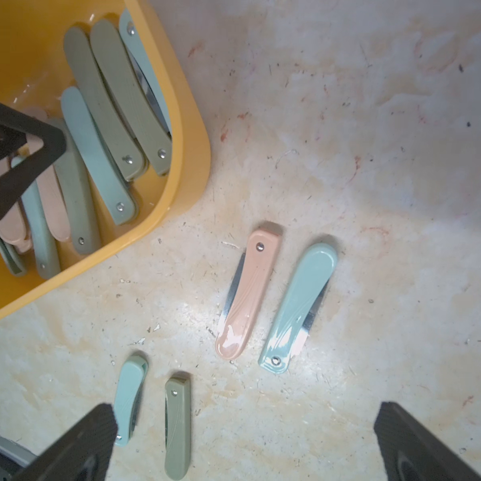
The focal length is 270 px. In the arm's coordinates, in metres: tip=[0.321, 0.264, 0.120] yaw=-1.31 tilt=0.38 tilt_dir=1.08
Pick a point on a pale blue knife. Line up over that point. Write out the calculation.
Pale blue knife: pixel (298, 303)
Where the gripper would land: (290, 303)
Offset right in the image ~ 0.006 m
Offset up in the image ~ 0.000 m
Image right, in the arm's axes = (cos(yaw), sin(yaw)) = (cos(-1.31), sin(-1.31)) = (0.258, -0.966)
Image up, in the arm's axes = (-sin(yaw), cos(yaw)) = (0.966, 0.258)
Move = offset right * image right + offset up * image up = 0.006 * (0.258, -0.966) + 0.000 * (0.966, 0.258) = (0.002, -0.006) m
New position = tip + move = (0.321, 0.264) + (0.002, -0.006) = (0.323, 0.258) m
Distance to move = sqrt(0.002**2 + (-0.006)**2) = 0.006 m
Lined up before moving (within 0.02 m)? 0.006 < 0.02, so yes
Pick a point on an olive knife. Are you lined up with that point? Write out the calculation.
Olive knife: pixel (178, 425)
Where the gripper would land: (290, 303)
Offset right in the image ~ -0.095 m
Offset up in the image ~ -0.119 m
Image right, in the arm's axes = (cos(yaw), sin(yaw)) = (cos(-1.31), sin(-1.31)) = (0.258, -0.966)
Image up, in the arm's axes = (-sin(yaw), cos(yaw)) = (0.966, 0.258)
Move = offset right * image right + offset up * image up = -0.095 * (0.258, -0.966) + (-0.119) * (0.966, 0.258) = (-0.139, 0.061) m
New position = tip + move = (0.321, 0.264) + (-0.139, 0.061) = (0.182, 0.325) m
Distance to move = sqrt((-0.139)**2 + 0.061**2) = 0.152 m
Lined up (within 0.02 m)? 0.152 >= 0.02, so no
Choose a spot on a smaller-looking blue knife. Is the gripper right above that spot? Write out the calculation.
Smaller-looking blue knife: pixel (129, 396)
Where the gripper would land: (290, 303)
Offset right in the image ~ -0.142 m
Offset up in the image ~ -0.100 m
Image right, in the arm's axes = (cos(yaw), sin(yaw)) = (cos(-1.31), sin(-1.31)) = (0.258, -0.966)
Image up, in the arm's axes = (-sin(yaw), cos(yaw)) = (0.966, 0.258)
Move = offset right * image right + offset up * image up = -0.142 * (0.258, -0.966) + (-0.100) * (0.966, 0.258) = (-0.133, 0.111) m
New position = tip + move = (0.321, 0.264) + (-0.133, 0.111) = (0.188, 0.375) m
Distance to move = sqrt((-0.133)**2 + 0.111**2) = 0.173 m
Lined up (within 0.02 m)? 0.173 >= 0.02, so no
